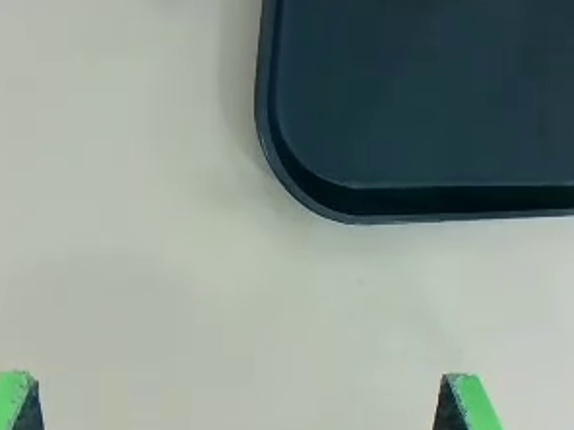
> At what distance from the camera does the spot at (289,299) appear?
Looks like 33.7cm.
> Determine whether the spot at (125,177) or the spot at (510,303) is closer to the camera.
Pretty sure it's the spot at (125,177).
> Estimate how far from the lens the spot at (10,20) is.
Around 24.9cm.
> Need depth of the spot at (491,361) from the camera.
I'd estimate 40.5cm.
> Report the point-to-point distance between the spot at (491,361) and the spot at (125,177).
Roughly 24.8cm.
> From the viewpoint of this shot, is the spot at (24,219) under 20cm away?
No.
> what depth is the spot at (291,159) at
30.6cm from the camera.
